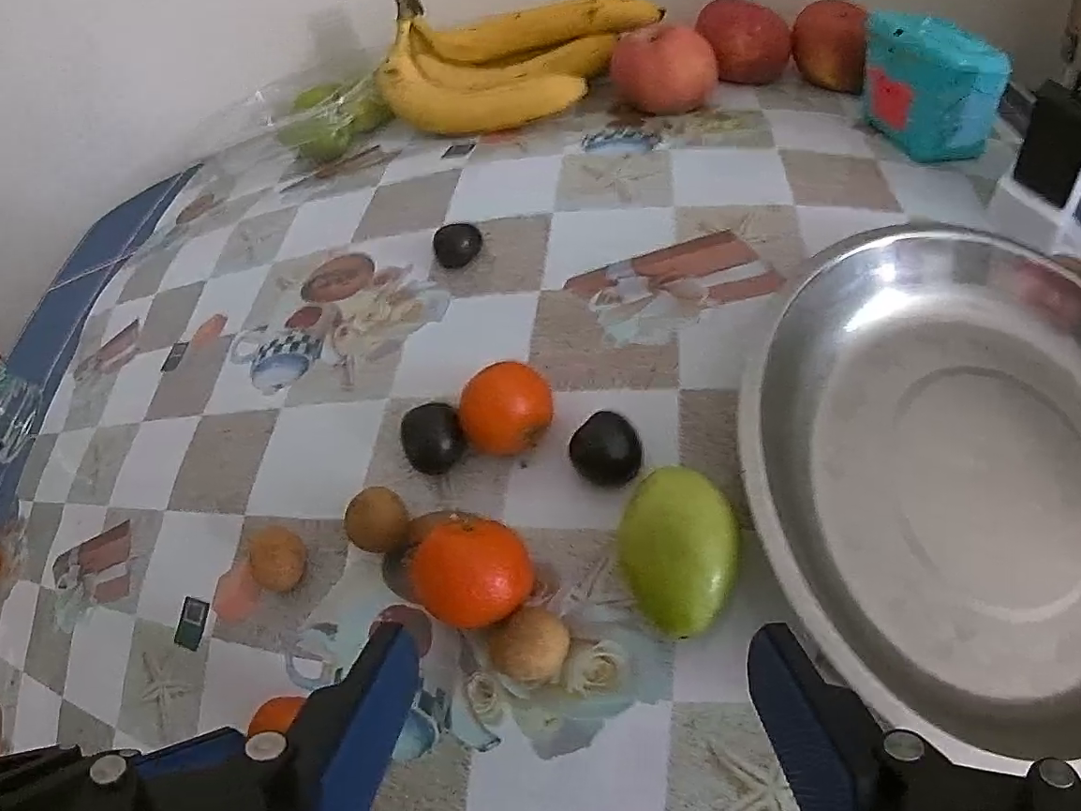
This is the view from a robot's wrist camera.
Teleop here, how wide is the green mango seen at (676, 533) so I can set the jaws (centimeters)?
3.7 centimeters.
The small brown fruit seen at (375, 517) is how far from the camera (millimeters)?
203 millimeters.
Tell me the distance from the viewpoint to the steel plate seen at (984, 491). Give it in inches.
7.3 inches.
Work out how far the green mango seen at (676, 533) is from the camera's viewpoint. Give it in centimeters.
16.7 centimeters.
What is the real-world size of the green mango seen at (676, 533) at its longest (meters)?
0.052 meters.
